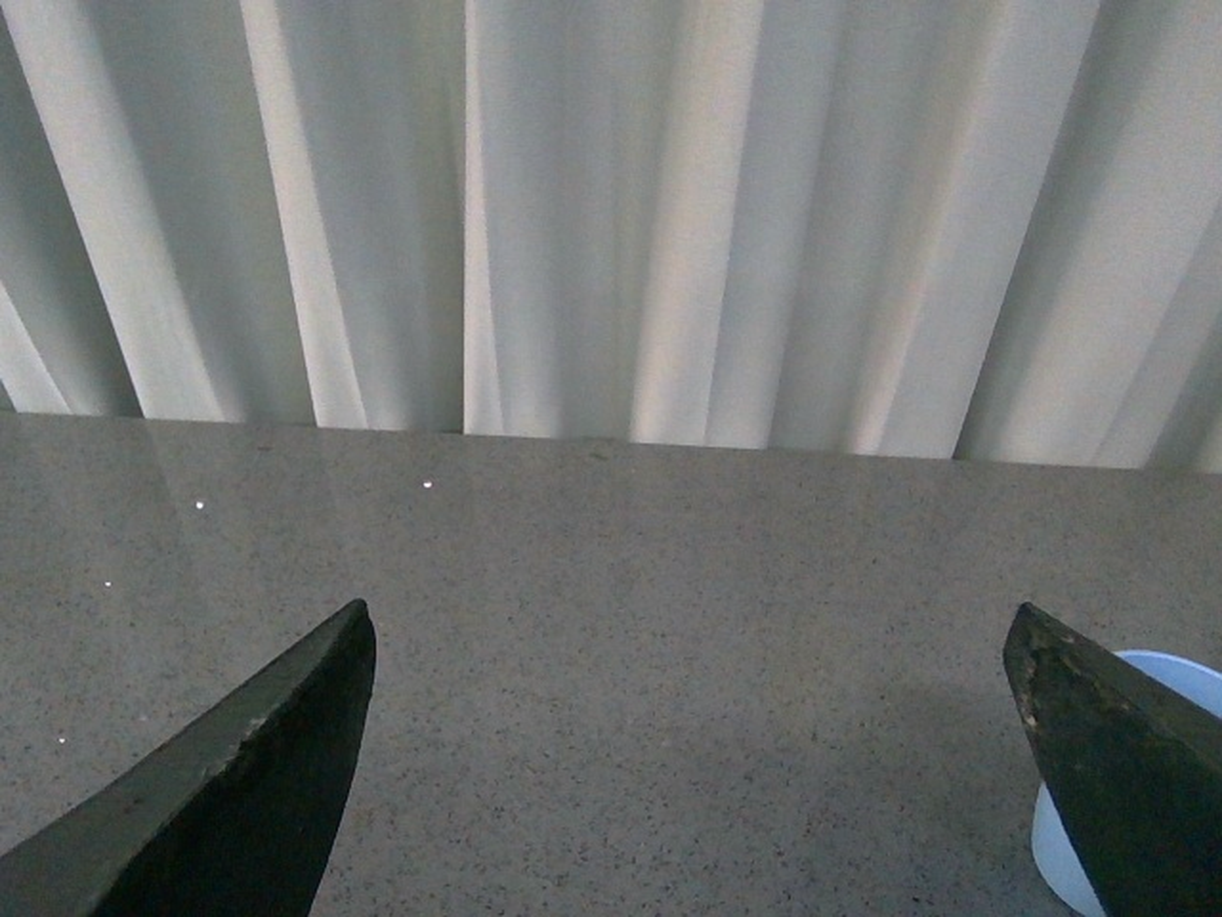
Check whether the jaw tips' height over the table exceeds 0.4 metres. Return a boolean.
False
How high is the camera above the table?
Around 0.327 metres
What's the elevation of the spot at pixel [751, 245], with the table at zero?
Around 0.182 metres
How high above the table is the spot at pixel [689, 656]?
Around 0.000 metres
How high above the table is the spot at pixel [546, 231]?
Around 0.187 metres
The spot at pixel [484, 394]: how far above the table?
Around 0.045 metres
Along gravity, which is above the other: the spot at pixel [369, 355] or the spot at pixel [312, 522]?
The spot at pixel [369, 355]
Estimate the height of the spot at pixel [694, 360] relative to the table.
Around 0.086 metres
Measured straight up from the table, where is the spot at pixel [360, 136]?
Around 0.251 metres
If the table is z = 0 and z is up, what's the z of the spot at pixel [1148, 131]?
Around 0.271 metres
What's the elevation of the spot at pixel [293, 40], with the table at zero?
Around 0.311 metres
